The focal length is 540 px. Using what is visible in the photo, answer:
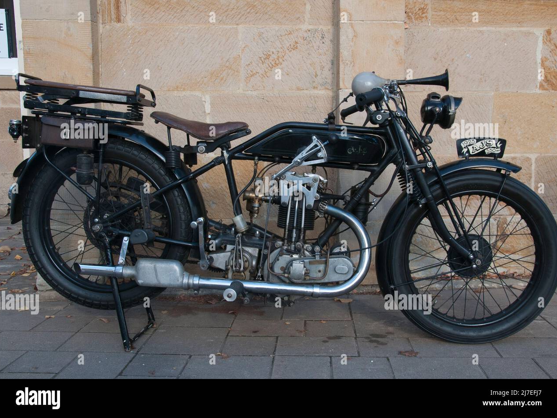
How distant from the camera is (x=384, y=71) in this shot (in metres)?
3.95

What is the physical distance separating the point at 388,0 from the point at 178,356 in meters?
2.84

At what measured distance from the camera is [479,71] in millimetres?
4199

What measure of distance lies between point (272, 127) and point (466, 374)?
5.55 ft

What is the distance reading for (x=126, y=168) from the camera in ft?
12.7

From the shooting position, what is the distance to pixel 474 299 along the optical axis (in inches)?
154

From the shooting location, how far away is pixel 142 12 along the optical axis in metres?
4.11

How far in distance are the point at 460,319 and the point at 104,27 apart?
10.8 ft

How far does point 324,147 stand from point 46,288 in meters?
2.42

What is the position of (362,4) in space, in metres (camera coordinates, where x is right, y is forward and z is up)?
(0.61, 3.89, 1.49)

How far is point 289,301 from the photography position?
10.6 ft

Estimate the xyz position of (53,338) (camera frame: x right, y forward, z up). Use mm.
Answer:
(-1377, 3278, -793)

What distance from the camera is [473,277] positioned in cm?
317

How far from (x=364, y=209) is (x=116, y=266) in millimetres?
1518

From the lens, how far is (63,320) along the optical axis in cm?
360

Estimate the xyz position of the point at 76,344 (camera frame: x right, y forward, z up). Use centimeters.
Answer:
(-120, 318, -81)

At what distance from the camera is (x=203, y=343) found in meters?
3.19

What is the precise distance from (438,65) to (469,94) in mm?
330
